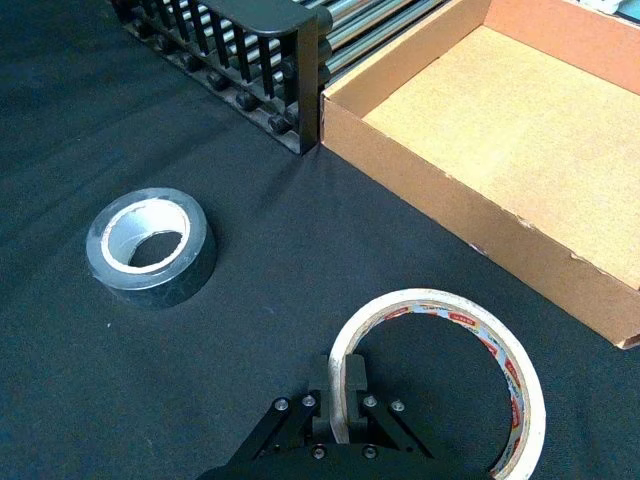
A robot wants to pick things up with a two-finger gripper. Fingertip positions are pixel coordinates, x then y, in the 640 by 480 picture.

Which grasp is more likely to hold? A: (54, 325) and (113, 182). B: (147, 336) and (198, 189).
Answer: B

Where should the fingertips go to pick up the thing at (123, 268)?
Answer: [[84, 298], [224, 213]]

